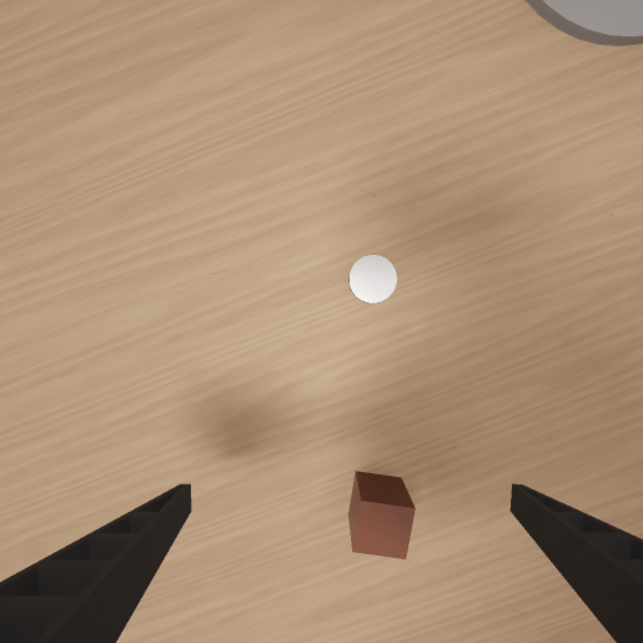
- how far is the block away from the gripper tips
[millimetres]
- 17 mm.
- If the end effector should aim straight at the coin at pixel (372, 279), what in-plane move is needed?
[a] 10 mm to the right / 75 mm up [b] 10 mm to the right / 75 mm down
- [a] 10 mm to the right / 75 mm up
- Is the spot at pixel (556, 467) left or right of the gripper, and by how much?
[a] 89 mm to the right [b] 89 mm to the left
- [a] 89 mm to the right
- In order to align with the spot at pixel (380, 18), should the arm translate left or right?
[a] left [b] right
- [b] right
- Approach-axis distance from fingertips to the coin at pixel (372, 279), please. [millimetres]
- 25 mm.
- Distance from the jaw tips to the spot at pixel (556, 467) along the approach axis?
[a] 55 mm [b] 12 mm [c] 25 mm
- [c] 25 mm
